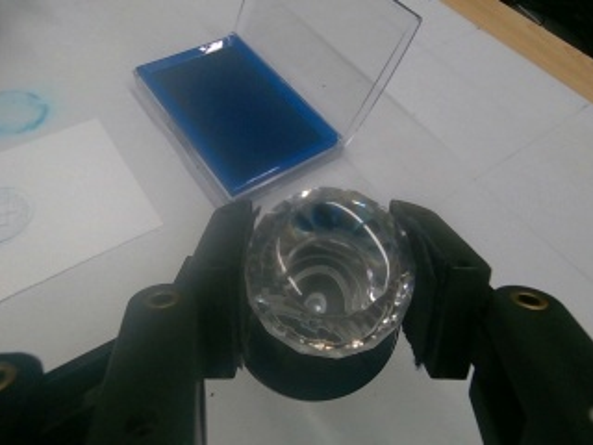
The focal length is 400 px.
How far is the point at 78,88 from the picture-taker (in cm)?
28.9

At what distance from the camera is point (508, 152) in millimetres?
295

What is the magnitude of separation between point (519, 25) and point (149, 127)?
397mm

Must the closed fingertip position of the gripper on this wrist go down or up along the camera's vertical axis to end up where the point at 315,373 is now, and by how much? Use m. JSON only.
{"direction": "down", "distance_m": 0.027}

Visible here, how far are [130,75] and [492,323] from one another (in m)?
0.31

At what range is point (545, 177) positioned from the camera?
11.24 inches

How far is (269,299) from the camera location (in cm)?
8.4

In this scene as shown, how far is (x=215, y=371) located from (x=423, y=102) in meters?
0.29

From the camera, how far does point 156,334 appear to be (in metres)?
0.06

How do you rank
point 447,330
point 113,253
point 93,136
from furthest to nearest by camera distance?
point 93,136 → point 113,253 → point 447,330

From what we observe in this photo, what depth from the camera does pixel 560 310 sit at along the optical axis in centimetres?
6.8

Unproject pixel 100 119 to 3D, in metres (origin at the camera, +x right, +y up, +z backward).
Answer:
(-0.136, 0.071, -0.275)

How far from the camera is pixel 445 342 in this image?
80mm

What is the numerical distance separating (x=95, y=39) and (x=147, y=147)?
5.09 inches

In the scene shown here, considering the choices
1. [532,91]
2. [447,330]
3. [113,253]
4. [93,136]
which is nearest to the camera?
[447,330]

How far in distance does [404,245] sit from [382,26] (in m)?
0.20

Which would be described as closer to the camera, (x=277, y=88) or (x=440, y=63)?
(x=277, y=88)

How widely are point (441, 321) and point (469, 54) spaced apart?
1.144 ft

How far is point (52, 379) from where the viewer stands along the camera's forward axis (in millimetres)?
63

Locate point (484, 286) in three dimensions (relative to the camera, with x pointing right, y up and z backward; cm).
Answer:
(3.5, -1.2, -7.6)

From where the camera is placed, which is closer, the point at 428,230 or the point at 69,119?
the point at 428,230

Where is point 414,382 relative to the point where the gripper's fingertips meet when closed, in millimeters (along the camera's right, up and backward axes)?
(52, -73, -87)

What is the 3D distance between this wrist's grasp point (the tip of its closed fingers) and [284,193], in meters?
0.14

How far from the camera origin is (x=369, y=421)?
0.19 meters

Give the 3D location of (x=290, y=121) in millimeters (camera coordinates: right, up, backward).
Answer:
(-5, 68, -270)

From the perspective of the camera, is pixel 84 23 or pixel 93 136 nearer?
pixel 93 136

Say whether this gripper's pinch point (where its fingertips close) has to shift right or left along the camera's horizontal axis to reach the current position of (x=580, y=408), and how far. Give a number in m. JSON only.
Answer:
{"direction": "right", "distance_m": 0.028}
